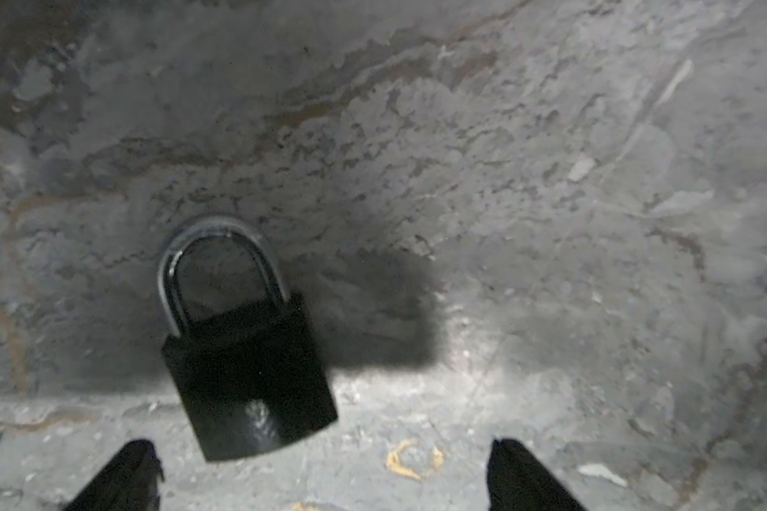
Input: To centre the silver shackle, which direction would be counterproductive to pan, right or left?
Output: right
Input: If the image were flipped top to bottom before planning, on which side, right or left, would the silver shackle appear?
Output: left
